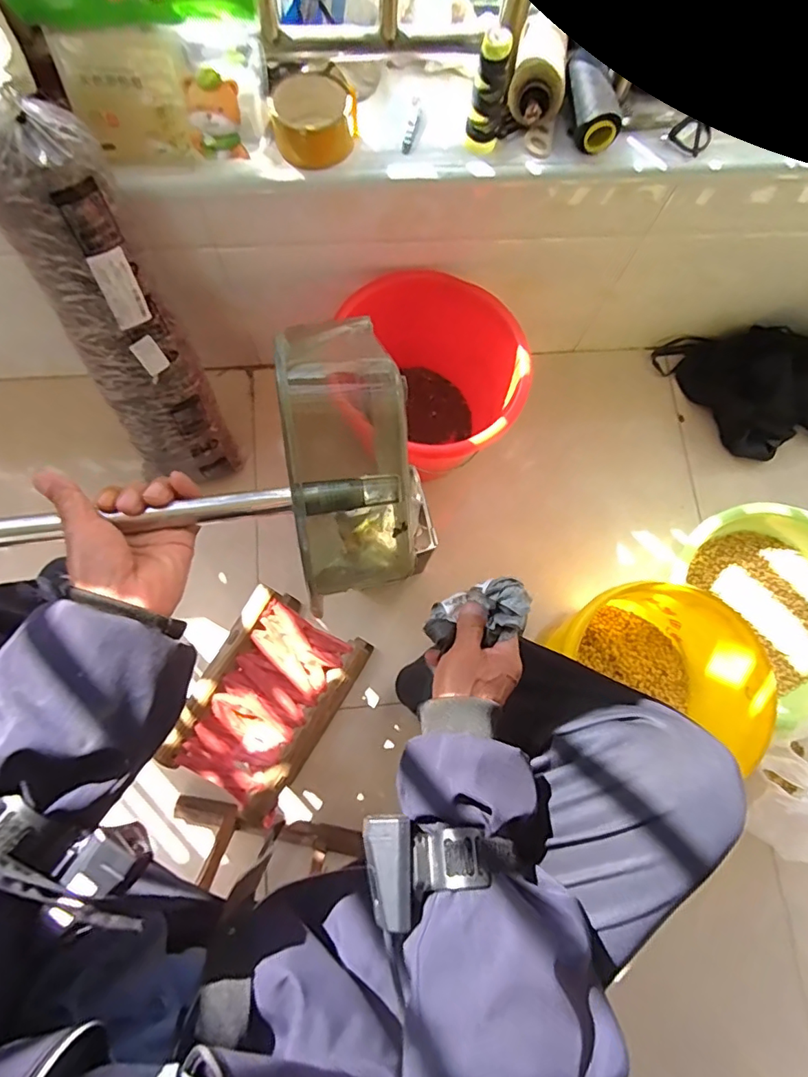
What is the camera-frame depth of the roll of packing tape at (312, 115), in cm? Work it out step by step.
Opposite edges: (312, 70), (312, 170)
Physical size parallel to the image plane: about 11.6 cm
Size in pixels = 170 - 70 = 100 px
Focal length: about 520 px
Depth = focal length * physical size / size in pixels = 520 * 11.6 / 100 = 60.3 cm
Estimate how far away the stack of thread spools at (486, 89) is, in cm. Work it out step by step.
Opposite edges: (502, 27), (480, 151)
Physical size parallel to the image plane: about 13.8 cm
Size in pixels = sqrt((502 - 480)^2 + (151 - 27)^2) = 126 px
Depth = focal length * physical size / size in pixels = 520 * 13.8 / 126 = 57.0 cm
